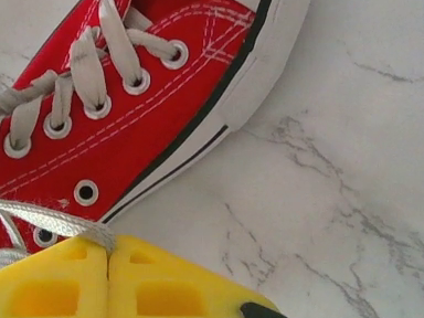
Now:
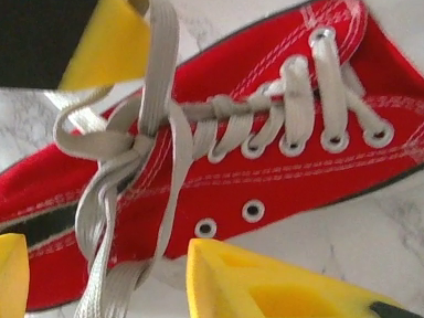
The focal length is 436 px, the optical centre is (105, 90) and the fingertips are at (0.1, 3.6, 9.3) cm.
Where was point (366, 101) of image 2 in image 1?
[149, 31]
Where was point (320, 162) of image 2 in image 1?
[132, 110]
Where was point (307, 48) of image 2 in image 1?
[98, 16]
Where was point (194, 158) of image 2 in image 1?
out of view
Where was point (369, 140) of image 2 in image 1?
[170, 65]
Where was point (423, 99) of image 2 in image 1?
[197, 1]
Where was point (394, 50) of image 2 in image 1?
out of view
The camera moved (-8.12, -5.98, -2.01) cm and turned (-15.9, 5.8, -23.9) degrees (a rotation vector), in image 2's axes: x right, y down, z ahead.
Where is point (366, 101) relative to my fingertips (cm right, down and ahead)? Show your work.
Same point in image 1: (149, 31)
Lens distortion: small
Without the rotation = (149, 31) rotated by (15.9, -5.8, 23.9) degrees = (155, -80)
Shift in x = 155 - 366 = -211 px
Pixels from centre = 155 - 105 = 50 px
Depth = (focal length * move right - pixels from centre * move ahead) / shift = (436 * (-8.12) - 50 * (-2.01)) / (-211) = (-3540.32 - (-100.5)) / (-211) = -3439.82 / (-211) = 16.3 cm
Right of the camera = (x - centre x) * depth / focal length = (366 - 105) * 16.3 / 436 = 9.8 cm
Down from the camera = (y - centre y) * depth / focal length = (101 - 90) * 16.3 / 436 = 0.4 cm
From the fingertips = (right, down, depth) - fingertips = (9.8, 0.4, 16.3) - (0.1, 3.6, 9.3) = (9.7, -3.2, 7.0) cm
If I closed now, would that point be between the fingertips? no
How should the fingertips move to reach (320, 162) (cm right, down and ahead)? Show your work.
Same point in image 1: (132, 110)
Lens distortion: small
Without the rotation = (132, 110) rotated by (15.9, -5.8, 23.9) degrees = (104, -9)
Shift in x = 104 - 320 = -216 px
Pixels from centre = 104 - 105 = -1 px
Depth = (focal length * move right - pixels from centre * move ahead) / shift = (436 * (-8.12) - (-1) * (-2.01)) / (-216) = (-3540.32 - 2.01) / (-216) = -3542.33 / (-216) = 16.4 cm
Right of the camera = (x - centre x) * depth / focal length = (320 - 105) * 16.4 / 436 = 8.1 cm
Down from the camera = (y - centre y) * depth / focal length = (162 - 90) * 16.4 / 436 = 2.7 cm
From the fingertips = (right, down, depth) - fingertips = (8.1, 2.7, 16.4) - (0.1, 3.6, 9.3) = (8.0, -0.9, 7.1) cm
If I closed now, would that point be between the fingertips? no
